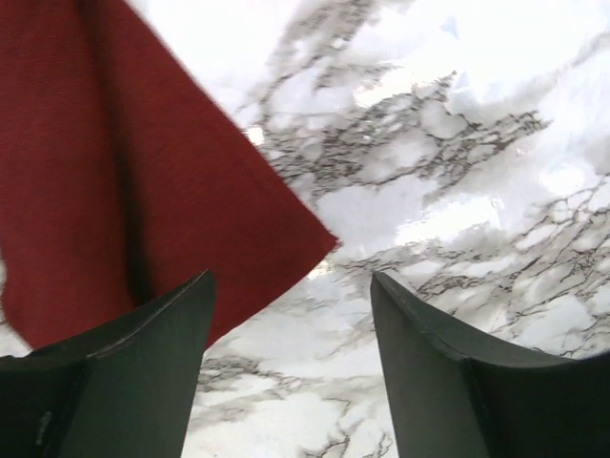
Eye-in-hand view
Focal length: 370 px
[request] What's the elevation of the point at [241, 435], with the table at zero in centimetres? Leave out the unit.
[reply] 0.0
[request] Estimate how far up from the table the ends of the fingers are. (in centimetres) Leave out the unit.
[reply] 5.4
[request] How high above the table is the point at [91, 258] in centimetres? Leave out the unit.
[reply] 2.4
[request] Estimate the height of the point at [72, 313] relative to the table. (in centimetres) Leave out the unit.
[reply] 2.8
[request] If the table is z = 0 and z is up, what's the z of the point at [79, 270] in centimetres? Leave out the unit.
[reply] 2.6
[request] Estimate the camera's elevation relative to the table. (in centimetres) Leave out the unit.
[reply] 19.3
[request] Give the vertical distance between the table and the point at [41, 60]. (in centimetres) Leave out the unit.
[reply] 1.6
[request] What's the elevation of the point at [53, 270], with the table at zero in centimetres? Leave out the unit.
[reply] 2.7
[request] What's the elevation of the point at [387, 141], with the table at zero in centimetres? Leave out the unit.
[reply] 0.0
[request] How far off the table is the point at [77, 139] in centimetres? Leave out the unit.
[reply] 1.7
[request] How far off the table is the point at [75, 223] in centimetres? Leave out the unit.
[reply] 2.3
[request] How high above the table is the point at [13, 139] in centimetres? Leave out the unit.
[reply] 2.1
